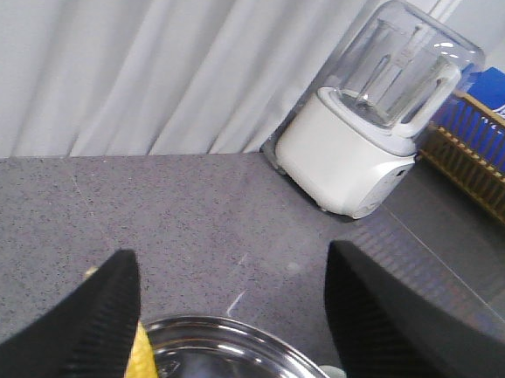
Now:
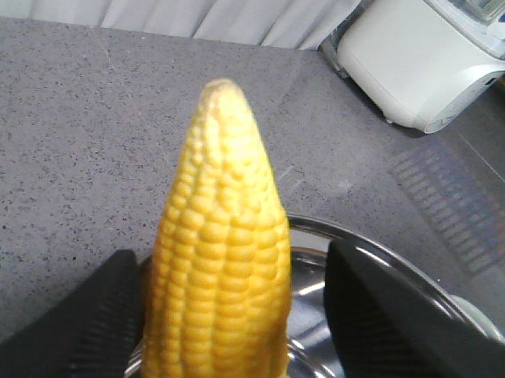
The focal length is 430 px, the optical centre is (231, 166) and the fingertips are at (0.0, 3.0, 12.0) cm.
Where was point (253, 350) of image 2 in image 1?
out of view
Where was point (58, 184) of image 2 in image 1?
[31, 297]
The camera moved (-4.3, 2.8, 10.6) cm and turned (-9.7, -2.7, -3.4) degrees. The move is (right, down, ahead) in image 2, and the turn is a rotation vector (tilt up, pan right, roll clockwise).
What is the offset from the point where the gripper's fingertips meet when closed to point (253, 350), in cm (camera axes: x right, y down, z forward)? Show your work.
Match in image 1: out of view, so can't triangulate
Depth by eye ≈ 10.1 cm
Right of the camera = (x − centre x) × depth ÷ focal length = (253 − 231) × 10.1 ÷ 430 = 0.5 cm
Down from the camera = (y − centre y) × depth ÷ focal length = (350 − 166) × 10.1 ÷ 430 = 4.3 cm
Offset = (right, down, depth) − fingertips = (0.5, 4.3, 10.1) − (0.0, 3.0, 12.0) = (0.5, 1.3, -1.9) cm
Would closing now pinch that exact spot? yes
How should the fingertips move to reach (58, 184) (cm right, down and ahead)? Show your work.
Match in image 1: (31, 297)
Lens distortion: small
Without the rotation = (31, 297) rotated by (9.7, 2.7, 3.4) degrees = (56, 208)
Disparity in y = 208 − 184 = 24 px
Pixels from centre = 208 − 166 = 42 px
Depth = (focal length × move down − pixels from centre × move ahead) ÷ disparity = (430 × 2.8 − 42 × 10.6) ÷ 24 = (1204 − 445.2) ÷ 24 = 758.8 ÷ 24 = 31.6 cm
Right of the camera = (x − centre x) × depth ÷ focal length = (58 − 231) × 31.6 ÷ 430 = -12.7 cm
Down from the camera = (y − centre y) × depth ÷ focal length = (184 − 166) × 31.6 ÷ 430 = 1.3 cm
Offset = (right, down, depth) − fingertips = (-12.7, 1.3, 31.6) − (0.0, 3.0, 12.0) = (-12.7, -1.7, 19.6) cm
Would closing now pinch that exact spot? no
